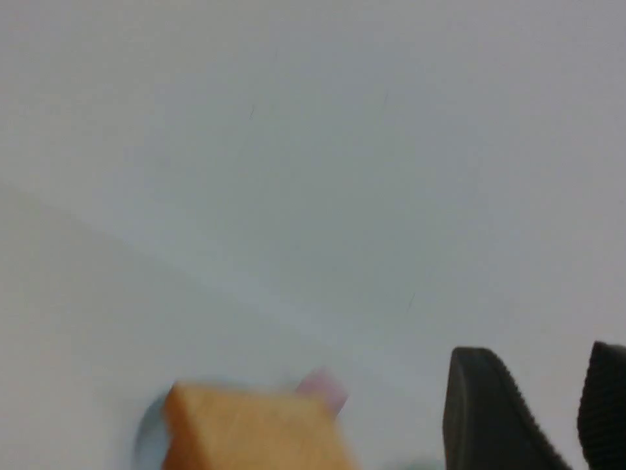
### Check: the spot at (x=2, y=115) nearer than 900 mm to camera? True or false?
True.

### Quick one: depth of the spot at (x=342, y=185) (mm)? A rough figure will do.
566 mm.

### Let me know the depth of the spot at (x=292, y=72). Answer in mm. A rough figure will do.
525 mm.

### Calculate the distance from the spot at (x=398, y=209) to the spot at (x=292, y=72). Answer in mm. A rough figure will do.
167 mm.

### What's the range from the camera to the spot at (x=332, y=159) (mm)? A rough figure will do.
557 mm.

### The spot at (x=373, y=446): more than 790 mm from the lens or not? True or false?
False.

